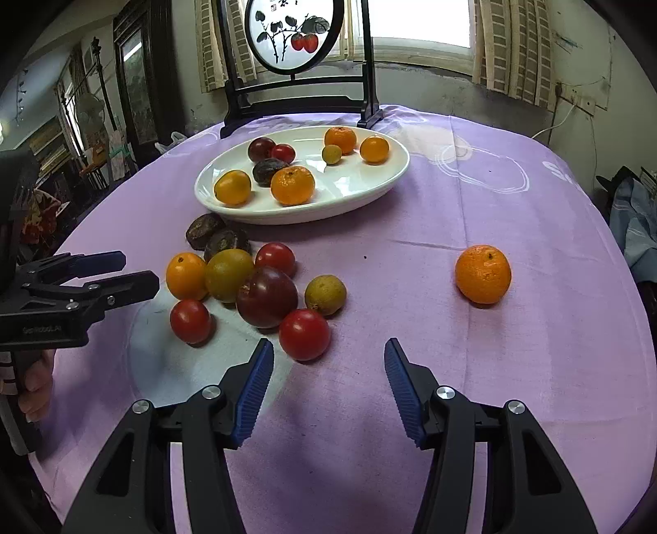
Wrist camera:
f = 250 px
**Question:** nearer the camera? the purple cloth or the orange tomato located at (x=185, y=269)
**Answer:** The purple cloth

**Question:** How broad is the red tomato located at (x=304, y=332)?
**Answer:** 0.028 metres

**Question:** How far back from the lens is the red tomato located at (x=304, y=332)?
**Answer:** 0.133 metres

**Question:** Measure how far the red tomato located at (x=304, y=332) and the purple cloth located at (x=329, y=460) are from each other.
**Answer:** 0.071 metres

